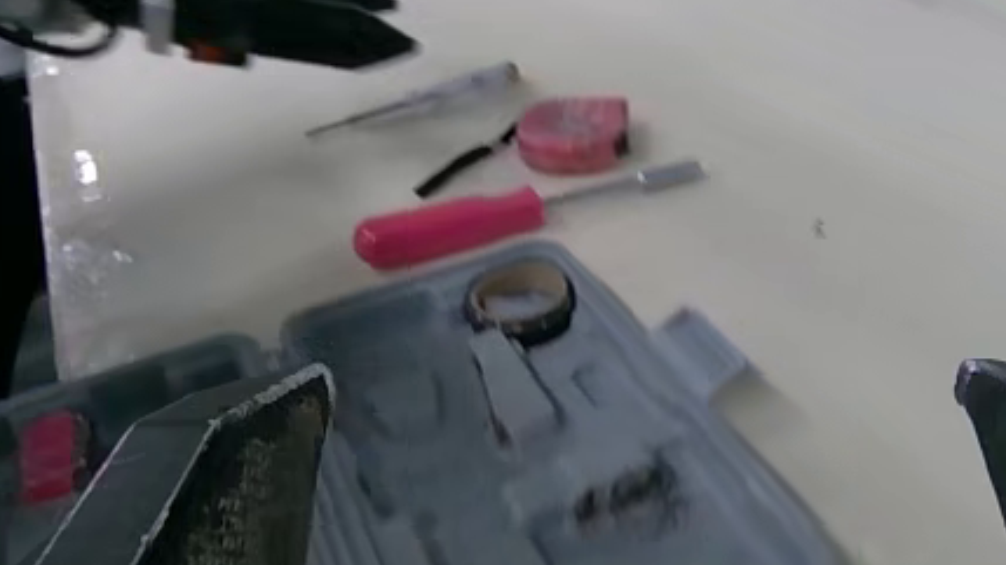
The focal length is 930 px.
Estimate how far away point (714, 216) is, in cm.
42.6
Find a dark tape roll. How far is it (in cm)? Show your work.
Position in the image: (528, 280)
Endpoints: (465, 303), (575, 303)
Size in pixels = 575 - 465 = 110 px
Physical size: about 4.3 cm
Depth = focal length * physical size / size in pixels = 930 * 4.3 / 110 = 36.4 cm
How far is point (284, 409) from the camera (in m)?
0.089
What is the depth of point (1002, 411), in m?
0.095
